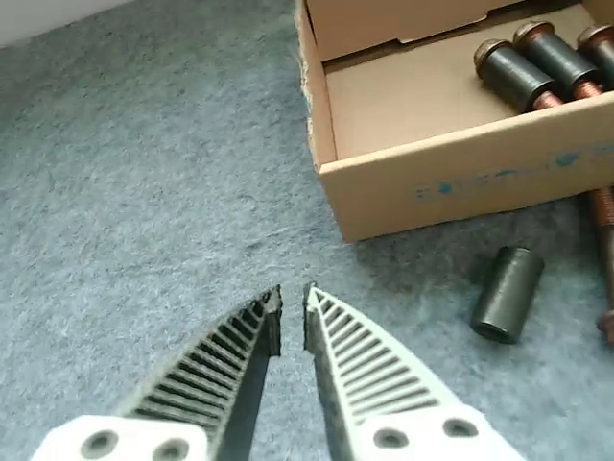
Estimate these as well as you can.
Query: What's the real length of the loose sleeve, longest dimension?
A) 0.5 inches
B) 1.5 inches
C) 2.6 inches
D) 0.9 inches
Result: B
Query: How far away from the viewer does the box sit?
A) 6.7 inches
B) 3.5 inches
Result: A
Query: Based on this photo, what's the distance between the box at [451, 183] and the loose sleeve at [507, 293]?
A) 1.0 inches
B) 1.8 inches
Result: B
